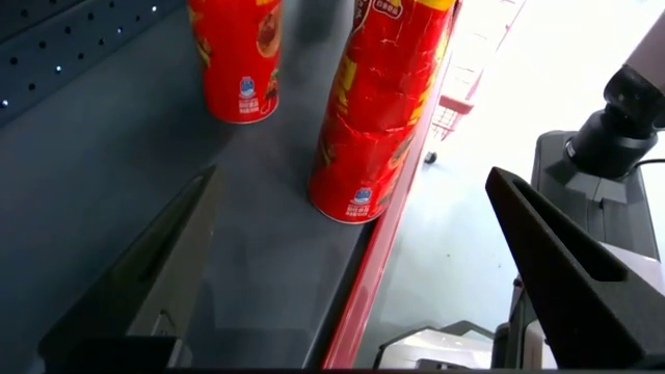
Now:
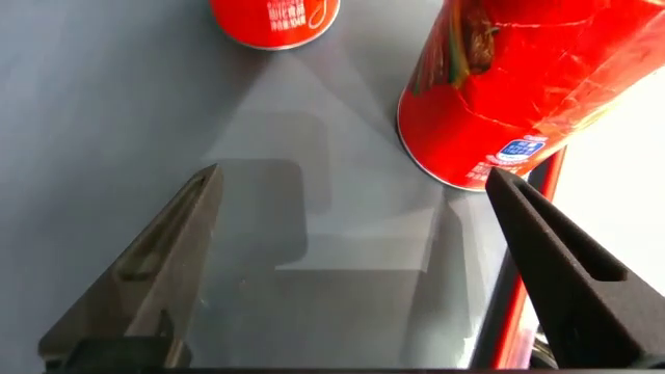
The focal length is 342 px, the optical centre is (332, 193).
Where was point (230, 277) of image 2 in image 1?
[214, 232]
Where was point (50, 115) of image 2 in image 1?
[107, 148]
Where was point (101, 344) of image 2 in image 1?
on the gripper
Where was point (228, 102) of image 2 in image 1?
[215, 146]
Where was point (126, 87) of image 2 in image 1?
[154, 136]
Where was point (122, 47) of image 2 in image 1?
[152, 115]
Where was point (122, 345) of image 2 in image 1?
on the gripper
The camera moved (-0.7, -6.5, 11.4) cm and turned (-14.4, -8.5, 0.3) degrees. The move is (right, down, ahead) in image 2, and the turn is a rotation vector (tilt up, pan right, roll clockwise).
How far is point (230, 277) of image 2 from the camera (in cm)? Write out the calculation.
Match in image 1: (214, 232)
Lens distortion: small
Without the rotation = (214, 232) rotated by (14.4, 8.5, -0.3) degrees = (268, 146)
Parallax in y = 146 - 277 = -131 px
Pixels from centre = 146 - 193 = -47 px
Depth = (focal length × move down - pixels from centre × move ahead) / parallax = (342 × (-6.5) - (-47) × 11.4) / (-131) = (-2223 - (-535.8)) / (-131) = -1687.2 / (-131) = 12.9 cm
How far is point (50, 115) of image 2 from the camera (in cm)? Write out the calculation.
Match in image 1: (107, 148)
Lens distortion: small
Without the rotation = (107, 148) rotated by (14.4, 8.5, -0.3) degrees = (162, 64)
Parallax in x = 162 - 50 = 112 px
Pixels from centre = 162 - 332 = -170 px
Depth = (focal length × move right - pixels from centre × move ahead) / parallax = (342 × (-0.7) - (-170) × 11.4) / 112 = (-239.4 - (-1938)) / 112 = 1698.6 / 112 = 15.2 cm
